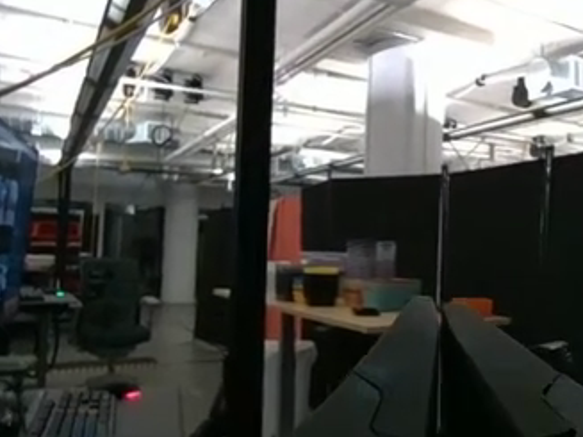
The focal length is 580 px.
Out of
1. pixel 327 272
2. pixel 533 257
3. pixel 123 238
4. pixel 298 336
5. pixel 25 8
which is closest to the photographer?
pixel 533 257

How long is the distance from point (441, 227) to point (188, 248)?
104.42 inches

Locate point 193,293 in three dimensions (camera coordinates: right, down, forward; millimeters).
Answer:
(-826, 651, 5206)

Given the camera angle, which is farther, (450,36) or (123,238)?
(123,238)

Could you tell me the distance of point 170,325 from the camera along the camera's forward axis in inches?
203.05

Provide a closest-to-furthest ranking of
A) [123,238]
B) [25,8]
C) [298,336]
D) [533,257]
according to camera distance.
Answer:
[533,257] → [298,336] → [25,8] → [123,238]

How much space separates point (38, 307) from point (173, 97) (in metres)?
2.372

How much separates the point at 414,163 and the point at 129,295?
236.7 centimetres

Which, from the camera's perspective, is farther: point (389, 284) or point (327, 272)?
point (327, 272)

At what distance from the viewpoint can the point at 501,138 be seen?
16.196ft

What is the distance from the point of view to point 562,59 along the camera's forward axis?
4.142m

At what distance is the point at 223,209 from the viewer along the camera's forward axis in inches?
210.33

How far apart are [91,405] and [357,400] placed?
1.306 meters

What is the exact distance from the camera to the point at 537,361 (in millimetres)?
74

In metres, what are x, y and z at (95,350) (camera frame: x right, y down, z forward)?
(-1.388, 0.953, 4.421)

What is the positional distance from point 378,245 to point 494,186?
2.301 feet

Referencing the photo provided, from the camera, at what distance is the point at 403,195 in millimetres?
3520

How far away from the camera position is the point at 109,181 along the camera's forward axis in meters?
5.192

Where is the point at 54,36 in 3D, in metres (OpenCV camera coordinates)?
(-1.602, -1.249, 4.275)

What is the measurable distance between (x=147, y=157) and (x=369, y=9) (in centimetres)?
250.7

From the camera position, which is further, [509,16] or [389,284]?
[509,16]

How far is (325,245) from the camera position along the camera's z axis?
13.084ft

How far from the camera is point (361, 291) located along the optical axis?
274.4 centimetres
